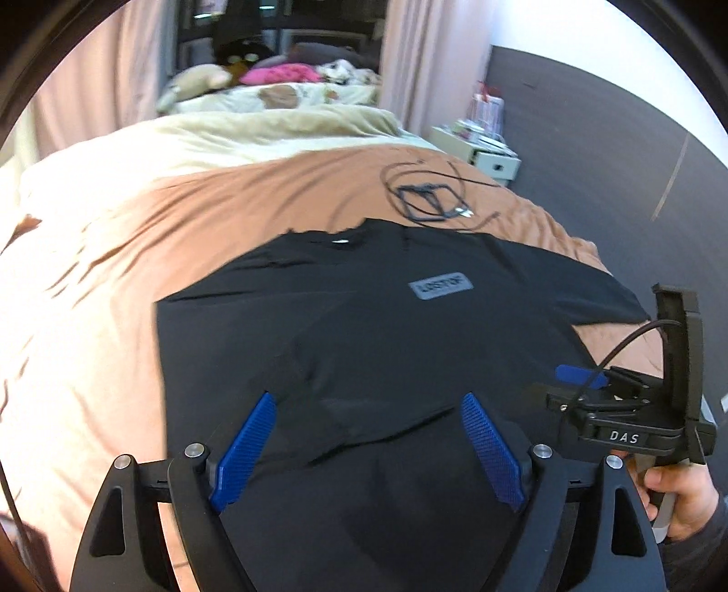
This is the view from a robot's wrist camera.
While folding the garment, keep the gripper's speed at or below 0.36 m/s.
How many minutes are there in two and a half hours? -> There are 150 minutes in two and a half hours.
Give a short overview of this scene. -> A dark long-sleeved top is spread out on a bed covered in peach and cream bedding, with some loose cable lying beyond it. A gripper with blue pads reaches in from the bottom, and a hand holds another black device at the right. Curtains and a small drawer unit are visible in the background.
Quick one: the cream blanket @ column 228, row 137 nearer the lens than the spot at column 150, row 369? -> nope
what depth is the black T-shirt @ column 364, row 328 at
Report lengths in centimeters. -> 34.1
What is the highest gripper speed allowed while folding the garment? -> 0.36 m/s
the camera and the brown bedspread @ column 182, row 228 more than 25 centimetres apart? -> yep
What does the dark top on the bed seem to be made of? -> It seems to be made of soft fabric.
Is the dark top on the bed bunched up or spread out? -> Mostly spread out
